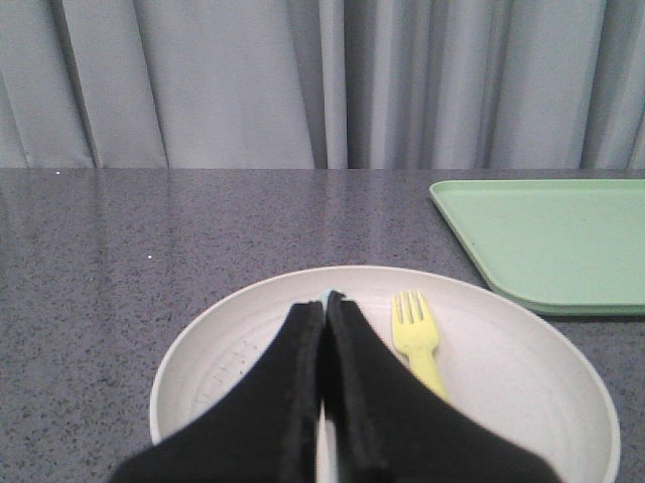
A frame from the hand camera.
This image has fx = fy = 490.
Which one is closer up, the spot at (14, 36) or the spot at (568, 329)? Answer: spot at (568, 329)
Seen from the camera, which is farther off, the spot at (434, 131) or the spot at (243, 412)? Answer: spot at (434, 131)
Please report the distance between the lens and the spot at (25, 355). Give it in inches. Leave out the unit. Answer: 11.1
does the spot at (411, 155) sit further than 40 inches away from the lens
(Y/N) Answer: N
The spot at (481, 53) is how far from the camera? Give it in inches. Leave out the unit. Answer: 24.3
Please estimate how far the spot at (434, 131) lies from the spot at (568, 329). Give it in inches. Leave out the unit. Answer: 15.7
